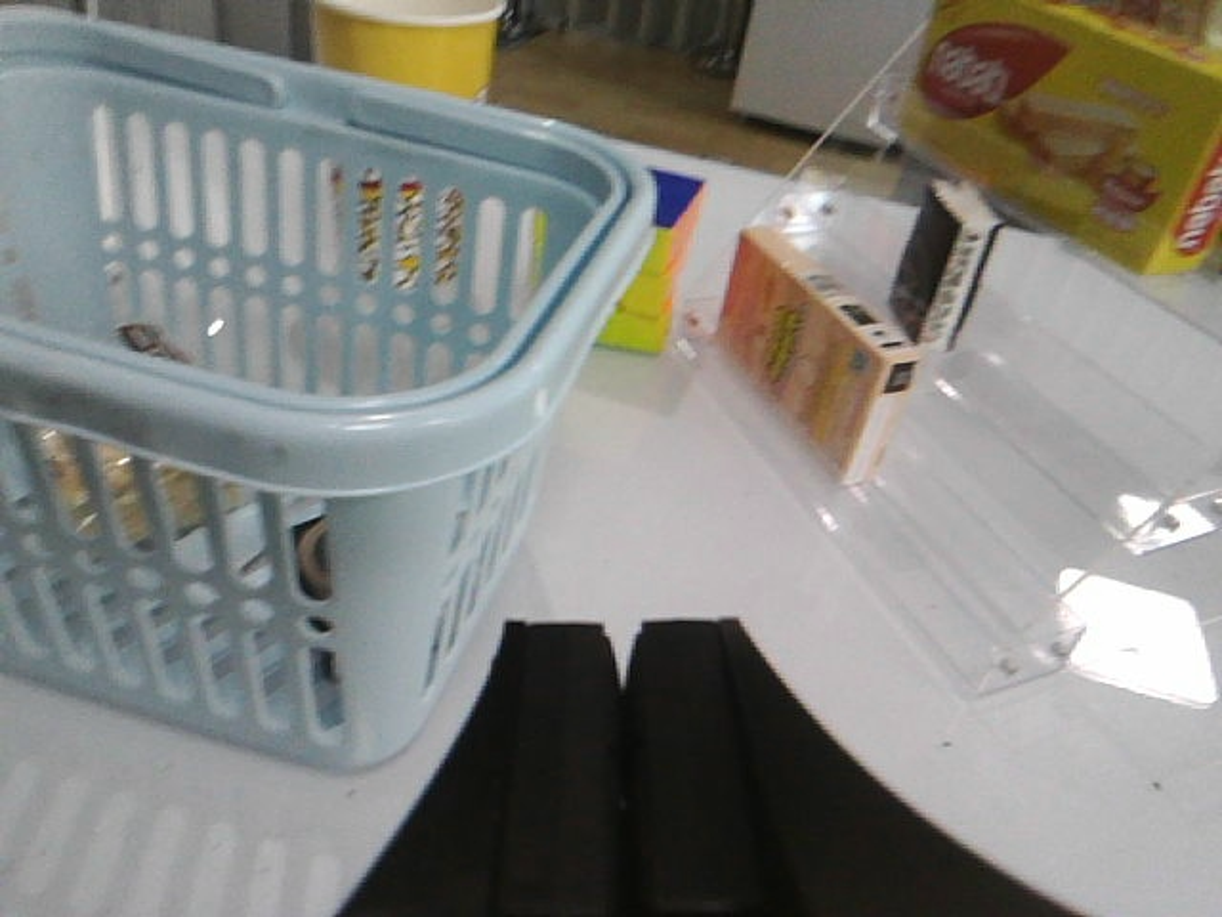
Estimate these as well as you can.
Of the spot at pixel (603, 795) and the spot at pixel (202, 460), the spot at pixel (202, 460) is lower.
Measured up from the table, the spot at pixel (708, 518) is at 0.0 centimetres.
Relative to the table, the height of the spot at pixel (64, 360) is 18.6 centimetres.
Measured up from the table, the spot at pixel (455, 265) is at 12.2 centimetres.
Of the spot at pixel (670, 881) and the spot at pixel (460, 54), the spot at pixel (460, 54) is lower.
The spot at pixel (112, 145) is 14.2 centimetres above the table.
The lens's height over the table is 32.2 centimetres.
